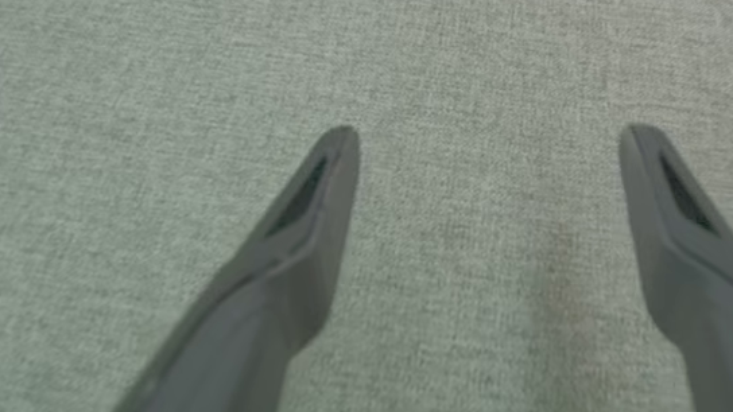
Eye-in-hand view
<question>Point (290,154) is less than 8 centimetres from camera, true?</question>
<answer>no</answer>
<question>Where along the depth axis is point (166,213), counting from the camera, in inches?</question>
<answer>It's 6.1 inches away.</answer>
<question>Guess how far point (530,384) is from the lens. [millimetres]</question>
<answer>The camera is 133 millimetres from point (530,384).</answer>
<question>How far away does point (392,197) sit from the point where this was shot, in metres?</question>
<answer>The camera is 0.151 metres from point (392,197).</answer>
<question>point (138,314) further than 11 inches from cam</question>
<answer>no</answer>
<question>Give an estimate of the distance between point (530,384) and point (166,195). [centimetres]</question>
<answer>Somewhere around 8.7 centimetres.</answer>
